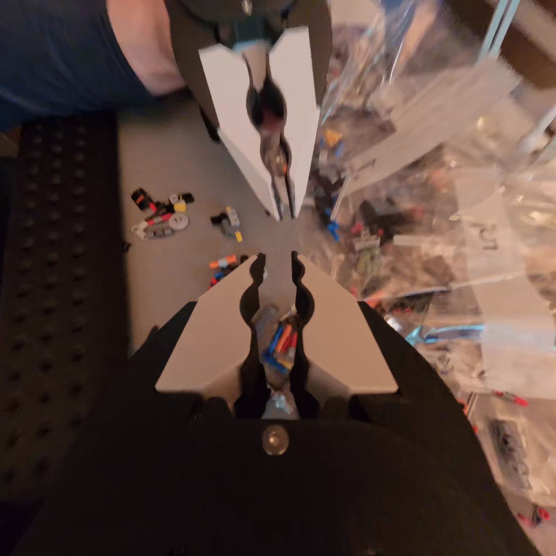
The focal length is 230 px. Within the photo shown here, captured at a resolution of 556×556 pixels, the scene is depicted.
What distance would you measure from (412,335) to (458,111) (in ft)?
0.620

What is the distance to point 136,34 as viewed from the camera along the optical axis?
207mm

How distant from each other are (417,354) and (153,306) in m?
0.209

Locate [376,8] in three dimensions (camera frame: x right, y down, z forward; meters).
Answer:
(0.114, -0.312, 0.270)

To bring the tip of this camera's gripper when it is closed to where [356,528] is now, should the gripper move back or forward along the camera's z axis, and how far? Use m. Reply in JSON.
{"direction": "back", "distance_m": 0.114}

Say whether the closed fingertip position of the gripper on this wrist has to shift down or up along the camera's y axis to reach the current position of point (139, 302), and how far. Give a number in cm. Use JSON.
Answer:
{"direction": "down", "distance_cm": 3.7}

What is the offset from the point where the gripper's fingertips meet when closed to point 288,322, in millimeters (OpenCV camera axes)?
(8, 54, 52)

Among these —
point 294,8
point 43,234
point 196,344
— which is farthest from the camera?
point 43,234

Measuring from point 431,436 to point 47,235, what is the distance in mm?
297

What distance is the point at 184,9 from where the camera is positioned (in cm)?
13.0

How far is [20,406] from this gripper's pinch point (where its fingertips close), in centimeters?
21.1

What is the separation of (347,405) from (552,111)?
21.3cm

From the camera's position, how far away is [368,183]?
0.230 metres

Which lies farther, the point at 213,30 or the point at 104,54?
the point at 104,54

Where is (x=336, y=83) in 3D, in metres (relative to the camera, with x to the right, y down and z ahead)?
(0.064, -0.214, 0.257)

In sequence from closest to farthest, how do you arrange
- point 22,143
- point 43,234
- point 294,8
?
point 294,8, point 43,234, point 22,143

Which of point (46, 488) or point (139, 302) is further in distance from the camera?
point (139, 302)

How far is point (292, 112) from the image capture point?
140 millimetres

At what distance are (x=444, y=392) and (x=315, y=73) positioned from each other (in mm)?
169

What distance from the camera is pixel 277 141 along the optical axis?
27.9 cm

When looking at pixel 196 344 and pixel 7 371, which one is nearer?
pixel 196 344

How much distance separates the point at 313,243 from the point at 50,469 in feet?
0.842

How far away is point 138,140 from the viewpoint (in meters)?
0.280

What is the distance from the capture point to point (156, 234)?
230 mm

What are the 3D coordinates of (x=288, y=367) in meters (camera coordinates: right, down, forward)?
(0.008, 0.073, 0.189)

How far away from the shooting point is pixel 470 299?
17.8 centimetres

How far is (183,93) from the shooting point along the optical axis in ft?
1.021
